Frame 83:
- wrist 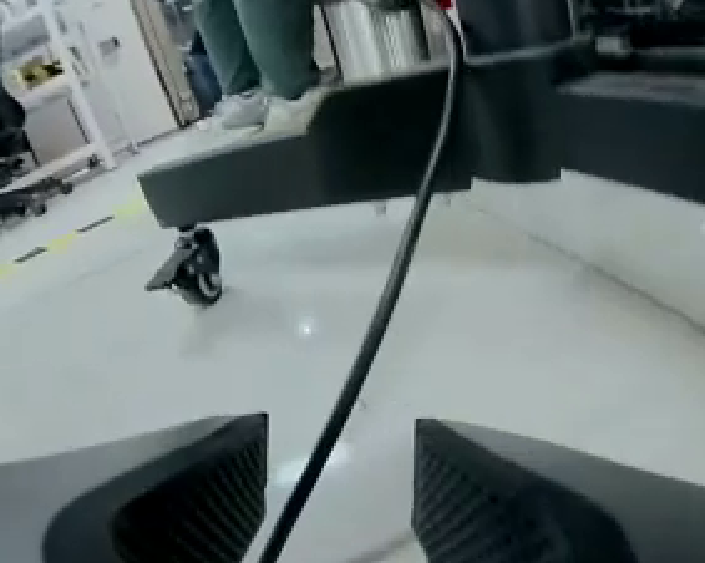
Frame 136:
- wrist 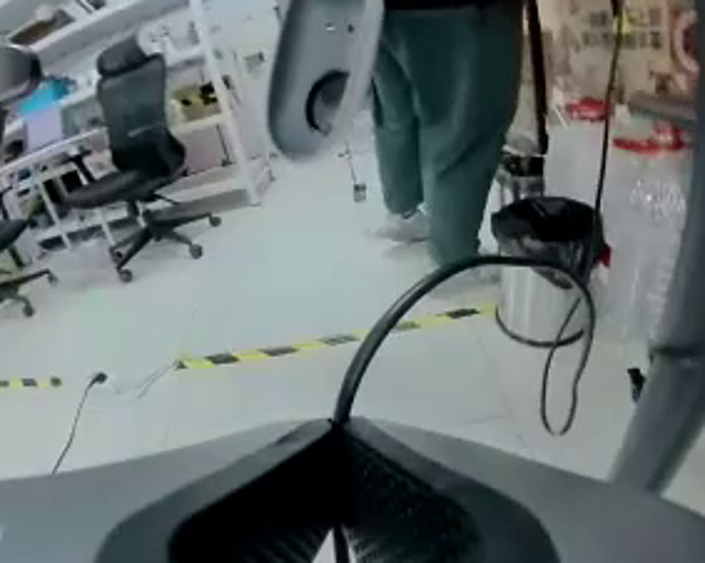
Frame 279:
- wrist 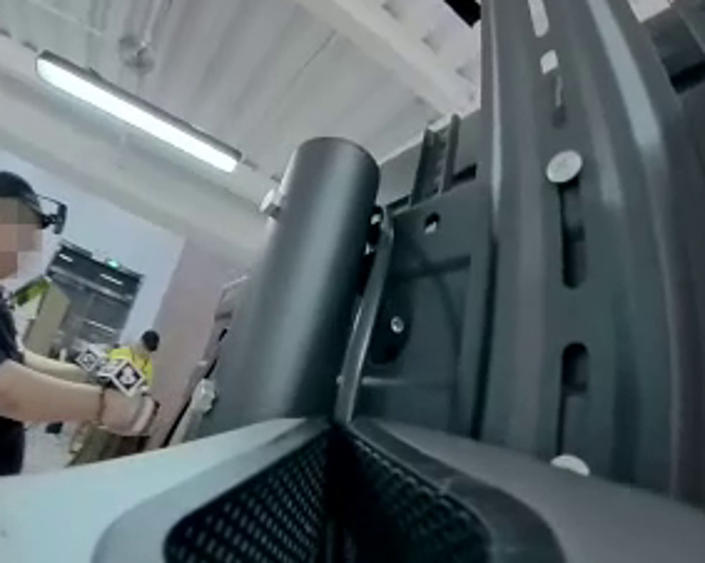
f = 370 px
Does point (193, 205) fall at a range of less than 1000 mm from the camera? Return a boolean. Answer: False
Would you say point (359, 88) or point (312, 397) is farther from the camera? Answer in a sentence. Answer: It would be point (359, 88).
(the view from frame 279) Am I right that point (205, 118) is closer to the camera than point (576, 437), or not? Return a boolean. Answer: False
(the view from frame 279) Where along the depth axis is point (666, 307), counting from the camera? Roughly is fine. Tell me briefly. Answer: 83 mm.
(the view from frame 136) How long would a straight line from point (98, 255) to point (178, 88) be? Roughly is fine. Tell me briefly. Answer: 1134 mm
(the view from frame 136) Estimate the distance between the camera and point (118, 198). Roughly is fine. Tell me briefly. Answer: Roughly 1393 mm from the viewpoint.
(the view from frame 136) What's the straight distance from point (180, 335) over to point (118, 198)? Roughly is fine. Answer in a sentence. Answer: That's roughly 717 mm.
